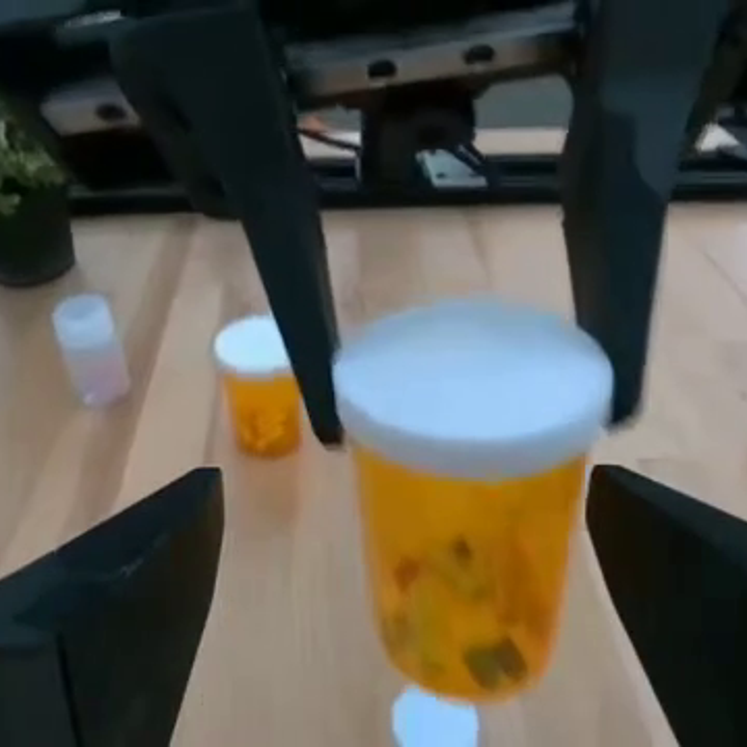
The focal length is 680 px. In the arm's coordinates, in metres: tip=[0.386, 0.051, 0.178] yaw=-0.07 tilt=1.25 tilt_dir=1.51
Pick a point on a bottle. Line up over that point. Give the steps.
Bottle: pixel (409, 488)
Going straight down, the gripper lands at: (404, 492)
Gap right in the image ~ 0.000 m
Gap up in the image ~ -0.003 m
Image right, in the arm's axes = (cos(yaw), sin(yaw)) = (cos(-0.07), sin(-0.07)) = (0.998, -0.070)
Image up, in the arm's axes = (-sin(yaw), cos(yaw)) = (0.070, 0.998)
Move = gap right * image right + gap up * image up = 0.000 * (0.998, -0.070) + (-0.003) * (0.070, 0.998) = (0.000, -0.003) m
Goal = tip + move = (0.386, 0.051) + (0.000, -0.003) = (0.386, 0.048) m
Distance to move = sqrt(0.000**2 + (-0.003)**2) = 0.003 m
Lined up before the move (within 0.02 m)? 0.003 < 0.02, so yes
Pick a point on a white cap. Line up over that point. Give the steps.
White cap: pixel (474, 382)
Going straight down, the gripper lands at: (404, 492)
Gap right in the image ~ 0.011 m
Gap up in the image ~ 0.008 m
Image right, in the arm's axes = (cos(yaw), sin(yaw)) = (cos(-0.07), sin(-0.07)) = (0.998, -0.070)
Image up, in the arm's axes = (-sin(yaw), cos(yaw)) = (0.070, 0.998)
Move = gap right * image right + gap up * image up = 0.011 * (0.998, -0.070) + 0.008 * (0.070, 0.998) = (0.012, 0.007) m
Goal = tip + move = (0.386, 0.051) + (0.012, 0.007) = (0.398, 0.058) m
Distance to move = sqrt(0.012**2 + 0.007**2) = 0.014 m
Lined up before the move (within 0.02 m)? 0.014 < 0.02, so yes
